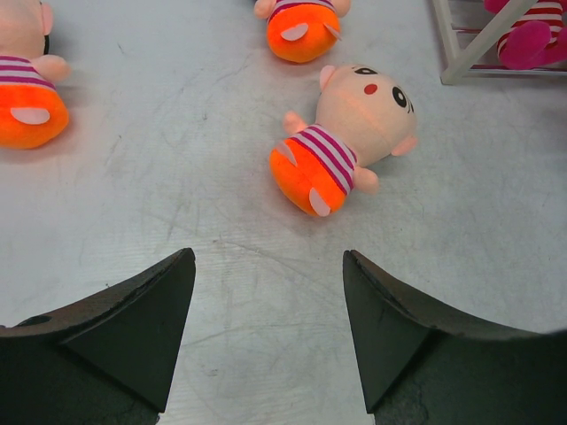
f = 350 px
Is the left half of the image free of the shelved pink doll at [534, 43]?
1. no
2. yes
-> 2. yes
Tap the shelved pink doll at [534, 43] on its right side, camera view. Does the shelved pink doll at [534, 43] end up closer or farther, relative to the mid peach doll at [365, 124]?
1. farther
2. closer
-> 2. closer
